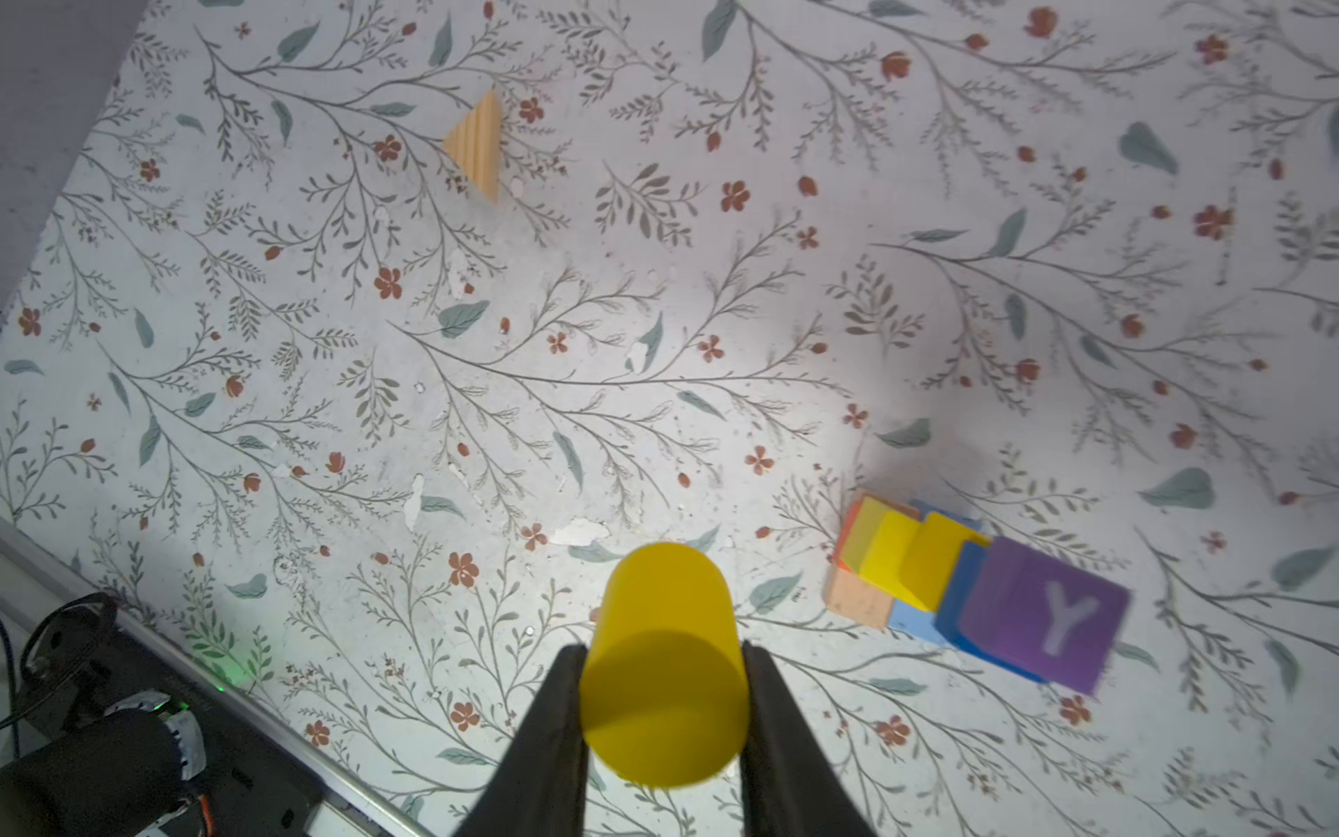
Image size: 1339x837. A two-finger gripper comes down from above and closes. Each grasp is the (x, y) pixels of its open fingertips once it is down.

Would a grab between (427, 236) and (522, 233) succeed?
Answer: No

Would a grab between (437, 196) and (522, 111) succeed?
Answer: No

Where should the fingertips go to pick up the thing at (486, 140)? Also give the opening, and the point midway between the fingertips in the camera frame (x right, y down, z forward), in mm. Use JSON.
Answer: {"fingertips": [[438, 152], [517, 153]], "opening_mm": 48, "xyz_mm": [-108, -138, 270]}

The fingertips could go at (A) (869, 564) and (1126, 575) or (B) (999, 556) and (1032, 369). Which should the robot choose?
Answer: A

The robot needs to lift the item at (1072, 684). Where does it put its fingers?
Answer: [[939, 676], [1060, 520]]

